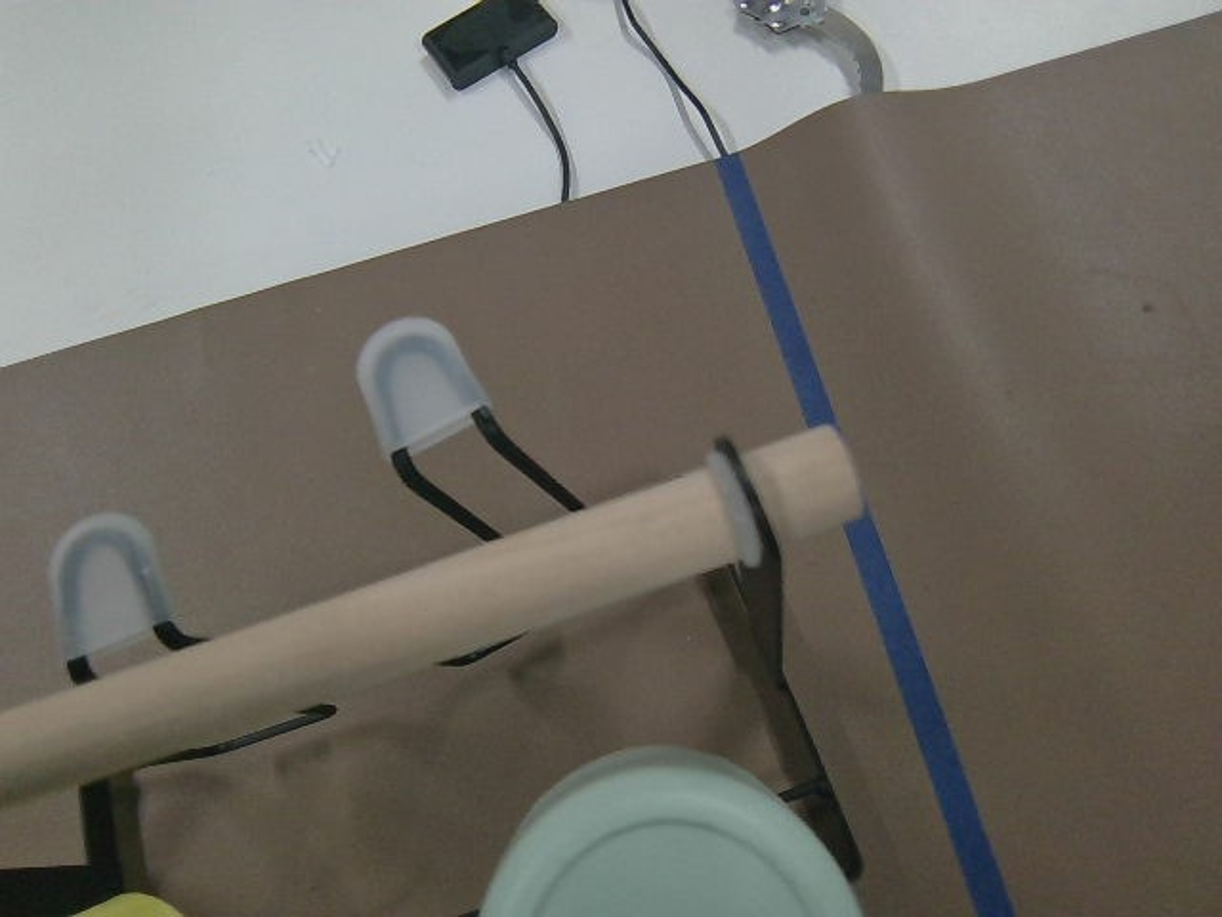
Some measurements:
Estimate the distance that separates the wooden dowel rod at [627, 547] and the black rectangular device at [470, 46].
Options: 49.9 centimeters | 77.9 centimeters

49.9 centimeters

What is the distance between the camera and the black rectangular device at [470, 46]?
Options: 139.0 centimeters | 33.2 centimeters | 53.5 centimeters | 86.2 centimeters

53.5 centimeters

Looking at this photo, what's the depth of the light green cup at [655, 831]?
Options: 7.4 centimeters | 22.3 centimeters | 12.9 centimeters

12.9 centimeters

